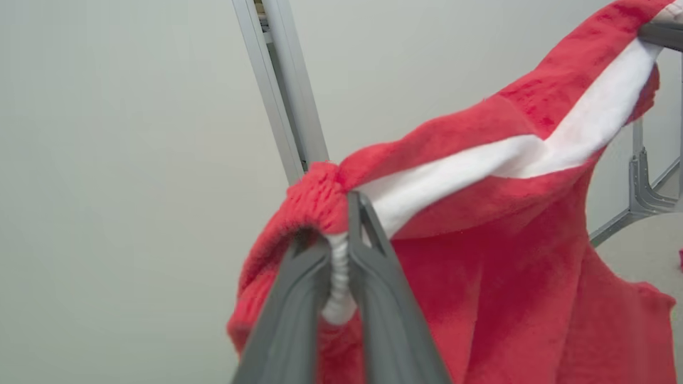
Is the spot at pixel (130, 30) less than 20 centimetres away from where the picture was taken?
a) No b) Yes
a
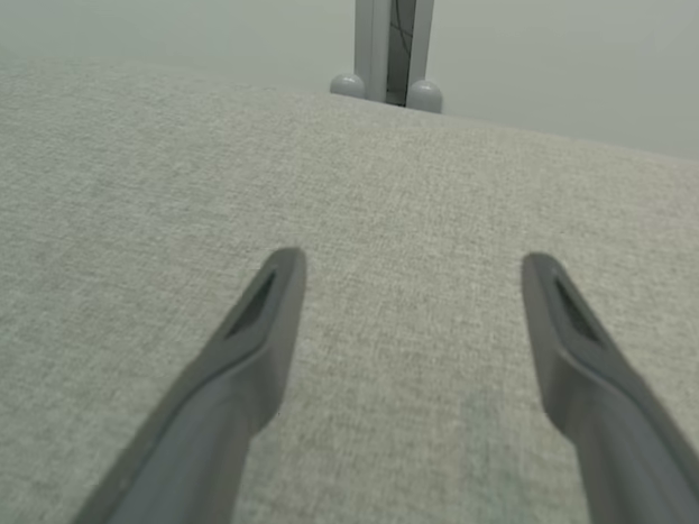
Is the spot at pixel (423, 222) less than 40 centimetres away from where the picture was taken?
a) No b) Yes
b
